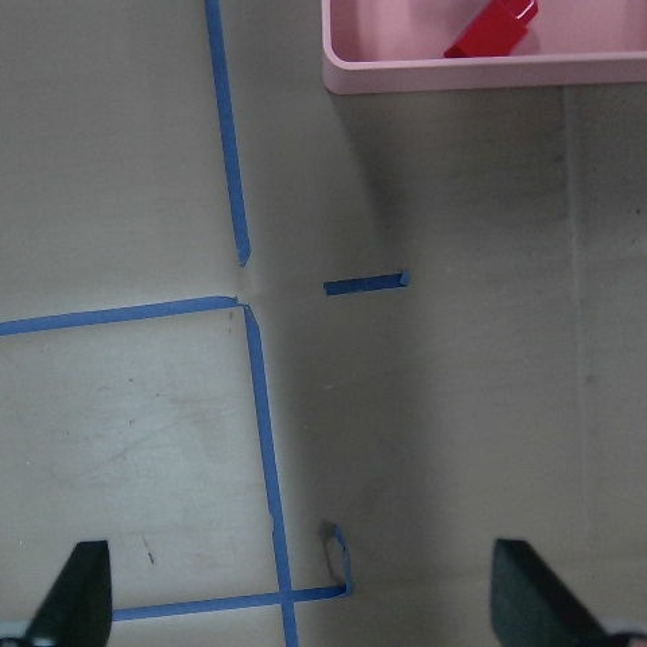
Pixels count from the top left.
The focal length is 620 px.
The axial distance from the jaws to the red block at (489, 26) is 27 centimeters.
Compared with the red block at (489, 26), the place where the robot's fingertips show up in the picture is lower.
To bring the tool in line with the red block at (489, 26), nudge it right.
